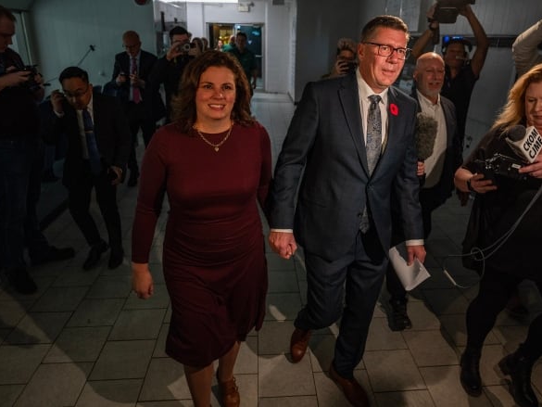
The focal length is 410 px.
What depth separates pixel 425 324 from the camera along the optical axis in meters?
2.80

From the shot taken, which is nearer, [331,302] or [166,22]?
[331,302]

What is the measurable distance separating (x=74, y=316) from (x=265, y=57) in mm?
12659

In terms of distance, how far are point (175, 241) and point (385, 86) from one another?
1110 millimetres

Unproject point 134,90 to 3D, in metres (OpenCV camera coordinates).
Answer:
(-1.67, -1.39, 5.24)

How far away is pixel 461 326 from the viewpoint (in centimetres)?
278

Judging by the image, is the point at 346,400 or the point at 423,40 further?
the point at 423,40

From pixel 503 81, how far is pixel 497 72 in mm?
165

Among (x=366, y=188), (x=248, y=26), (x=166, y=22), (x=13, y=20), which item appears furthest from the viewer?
(x=248, y=26)

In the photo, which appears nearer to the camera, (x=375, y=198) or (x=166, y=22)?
(x=375, y=198)

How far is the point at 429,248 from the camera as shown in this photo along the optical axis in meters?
3.87

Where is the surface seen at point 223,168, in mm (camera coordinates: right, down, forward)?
(-186, -140, 1668)

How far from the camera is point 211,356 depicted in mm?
1783

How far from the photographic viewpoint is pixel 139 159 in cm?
662

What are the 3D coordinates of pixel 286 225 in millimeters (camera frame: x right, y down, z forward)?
(73, 101, 1874)

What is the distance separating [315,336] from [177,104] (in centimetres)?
173

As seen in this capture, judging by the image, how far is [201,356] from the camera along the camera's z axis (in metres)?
1.75

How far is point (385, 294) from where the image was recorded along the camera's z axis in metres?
3.16

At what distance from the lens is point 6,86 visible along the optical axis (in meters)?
2.78

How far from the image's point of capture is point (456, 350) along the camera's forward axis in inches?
101

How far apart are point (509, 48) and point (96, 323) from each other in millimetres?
4756

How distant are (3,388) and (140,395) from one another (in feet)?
2.42

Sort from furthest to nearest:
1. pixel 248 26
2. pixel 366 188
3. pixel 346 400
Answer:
pixel 248 26
pixel 346 400
pixel 366 188
